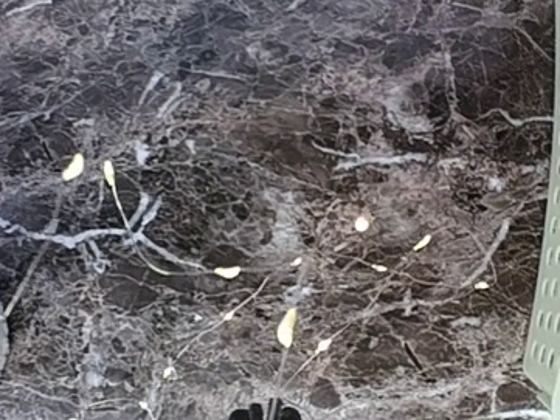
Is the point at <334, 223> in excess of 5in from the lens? Yep.
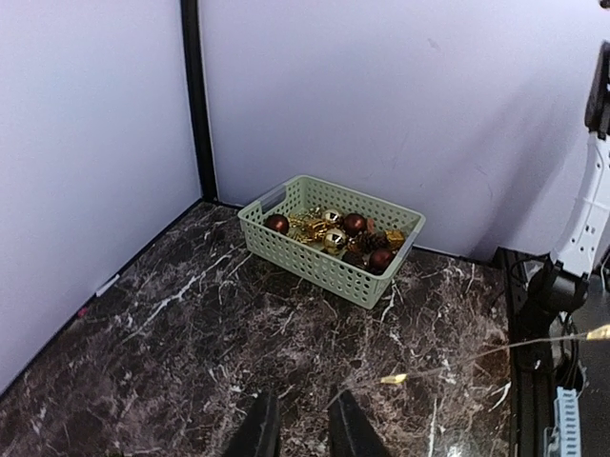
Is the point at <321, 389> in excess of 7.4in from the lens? Yep.
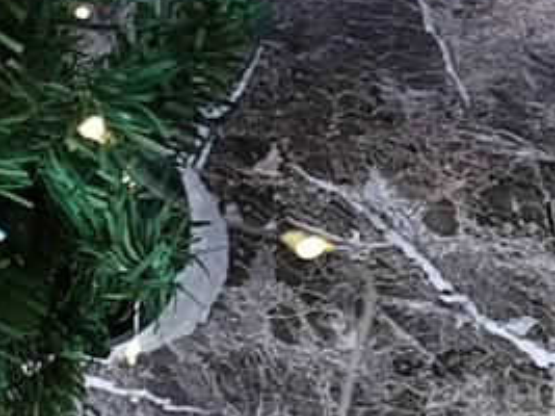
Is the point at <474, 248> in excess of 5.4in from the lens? Yep.
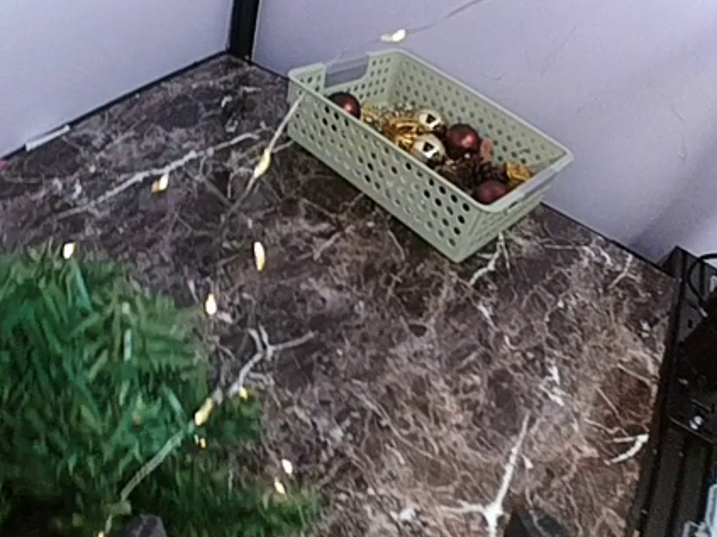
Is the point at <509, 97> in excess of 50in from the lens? Nope.
